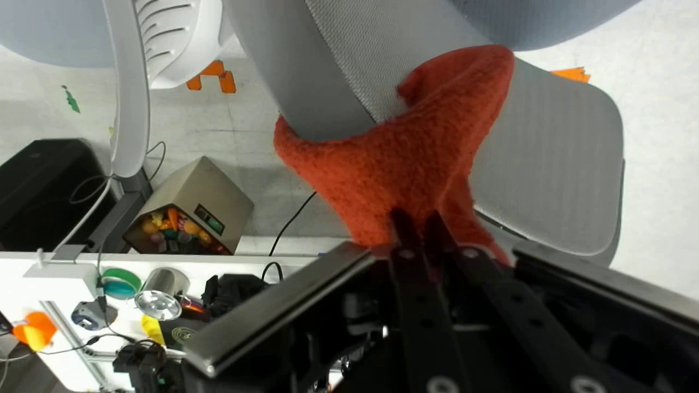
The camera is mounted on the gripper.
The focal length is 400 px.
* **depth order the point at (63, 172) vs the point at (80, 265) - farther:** point at (63, 172)
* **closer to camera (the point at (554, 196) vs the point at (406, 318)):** point at (406, 318)
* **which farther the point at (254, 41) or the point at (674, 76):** point at (674, 76)
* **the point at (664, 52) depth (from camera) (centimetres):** 119
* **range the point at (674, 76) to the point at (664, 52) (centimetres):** 9
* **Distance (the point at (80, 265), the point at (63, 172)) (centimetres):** 63
